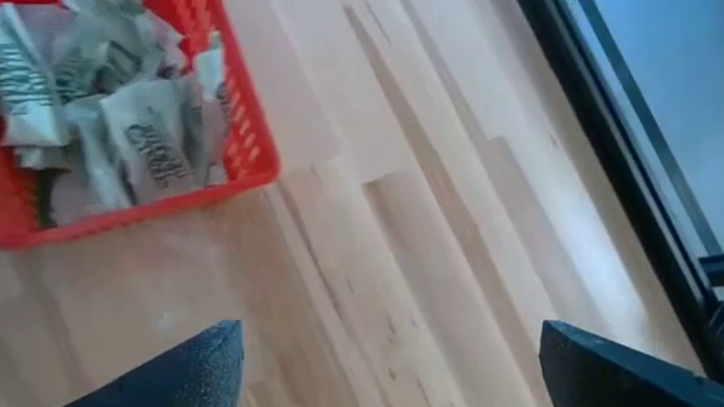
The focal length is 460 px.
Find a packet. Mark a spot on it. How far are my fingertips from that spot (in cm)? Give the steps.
Where the fingertips would meet: pixel (398, 337), depth ≈ 10.9 cm
Packet: pixel (142, 109), depth ≈ 20.7 cm
Ahead = object depth - fingertip depth = 20.7 - 10.9 = 9.8 cm
Right of the fingertips ≈ -10.5 cm
Down from the fingertips ≈ -8.6 cm
Total distance = √(ahead² + right² + down²) = √(9.8² + (-10.5)² + (-8.6)²) = 16.7 cm
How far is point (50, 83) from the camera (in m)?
0.198
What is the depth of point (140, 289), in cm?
22.9
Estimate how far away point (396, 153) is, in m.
0.289
